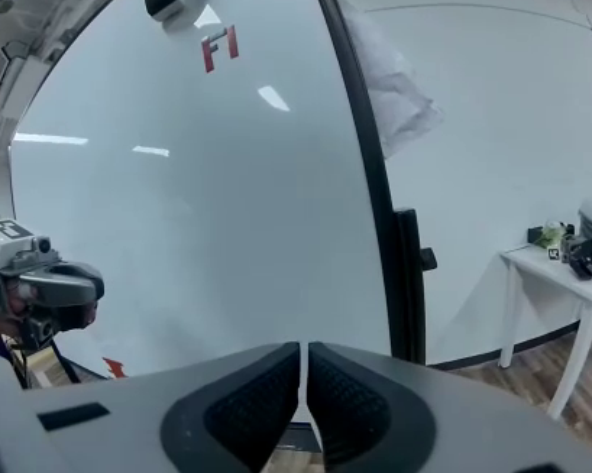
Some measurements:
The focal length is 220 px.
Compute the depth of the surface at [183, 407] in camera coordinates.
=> approximately 0.045 m
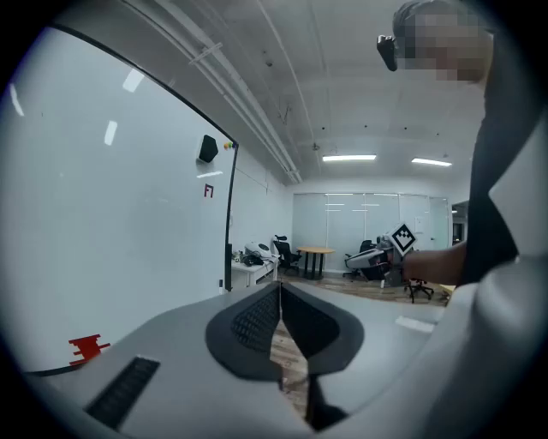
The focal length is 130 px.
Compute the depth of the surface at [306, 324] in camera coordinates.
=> approximately 0.071 m
